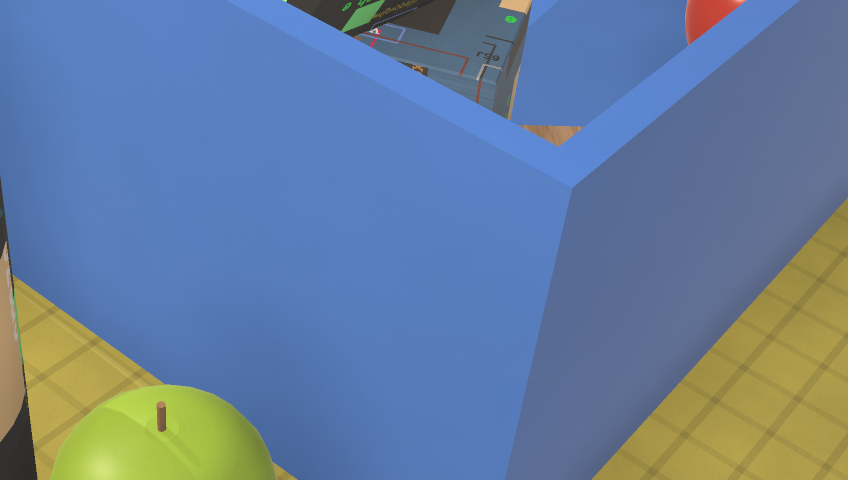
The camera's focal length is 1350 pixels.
Query: Pixel column 452, row 209 — depth?
Result: Roughly 13.5 inches.
Query: From the camera's point of view, which is nearer: pixel column 232, row 142 or pixel column 732, row 321?
Result: Pixel column 232, row 142.
Query: Please give distance of pixel column 732, row 321 from pixel column 232, row 142.
Result: Roughly 9.3 inches.
Query: For pixel column 368, row 262 and pixel column 278, row 461, whose distance to the camera is larger?
Result: Pixel column 278, row 461.
Query: distance camera pixel column 653, row 117
Result: Roughly 13.3 inches.
